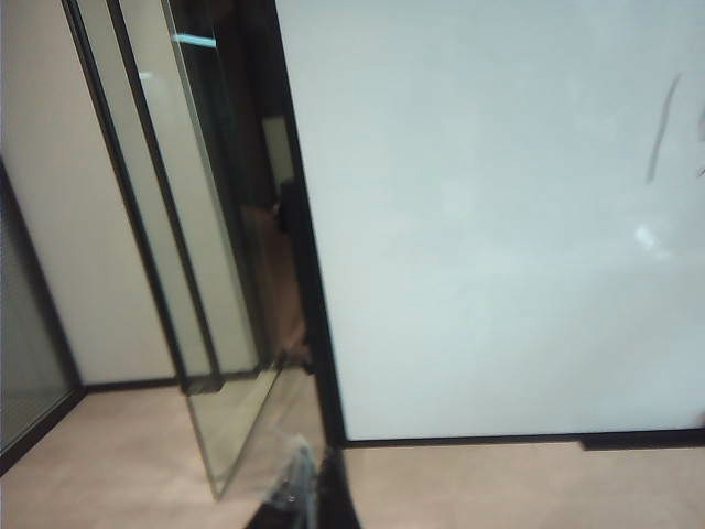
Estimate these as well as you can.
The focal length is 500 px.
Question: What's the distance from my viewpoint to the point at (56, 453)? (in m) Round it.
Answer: 2.2 m, roughly.

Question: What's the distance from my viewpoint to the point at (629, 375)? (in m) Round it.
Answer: 0.8 m, roughly.

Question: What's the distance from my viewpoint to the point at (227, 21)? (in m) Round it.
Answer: 2.0 m, roughly.

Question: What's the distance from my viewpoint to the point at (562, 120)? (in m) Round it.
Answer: 0.6 m, roughly.

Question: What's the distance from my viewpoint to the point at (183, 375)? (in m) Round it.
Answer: 1.7 m, roughly.

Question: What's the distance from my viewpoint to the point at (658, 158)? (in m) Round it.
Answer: 0.6 m, roughly.

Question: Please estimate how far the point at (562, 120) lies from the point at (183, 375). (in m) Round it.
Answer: Roughly 1.5 m.

